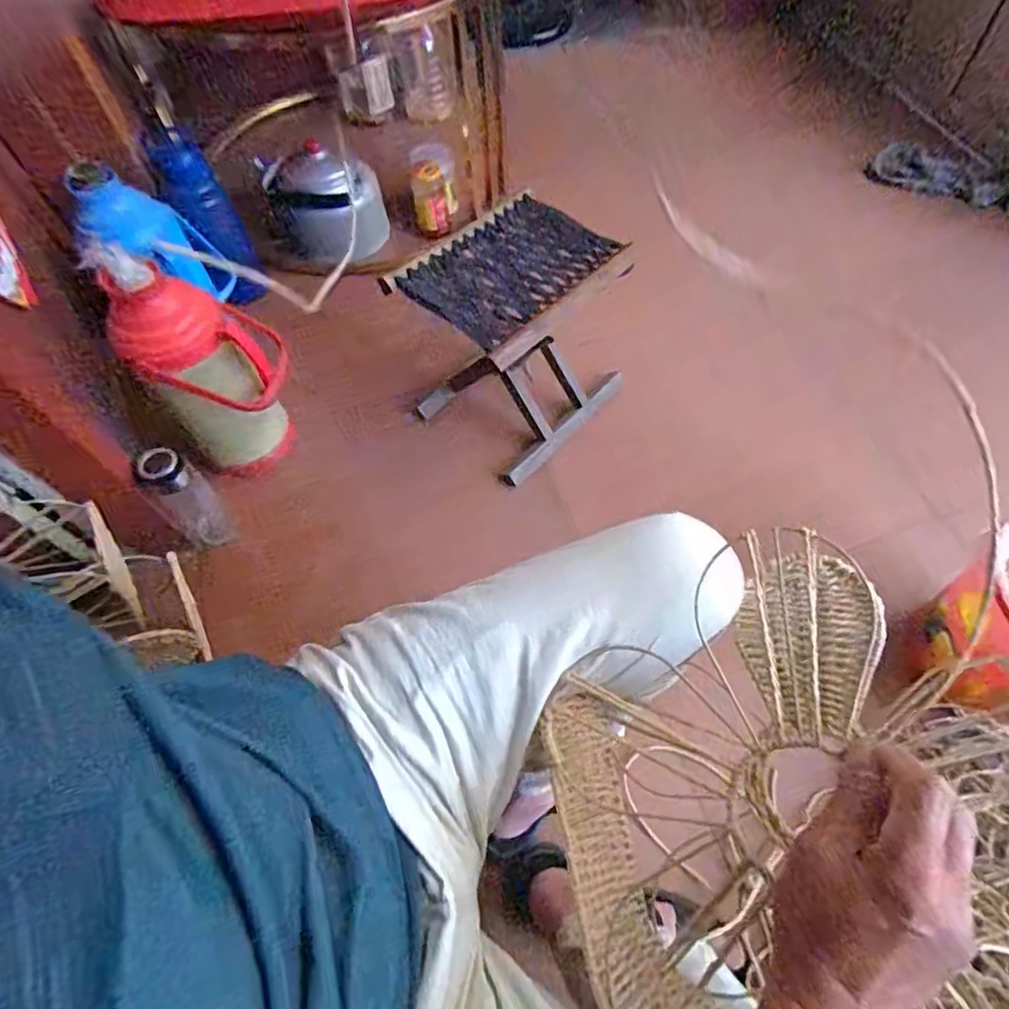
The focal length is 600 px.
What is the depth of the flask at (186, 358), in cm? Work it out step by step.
Endpoints: (95, 244), (277, 459)
Physical size ≈ 44.3 cm
Apparent size = √((277 - 95)² + (459 - 244)²) = 282 px
Distance from the camera = focal length · physical size / apparent size = 600 · 44.3 / 282 = 94.3 cm
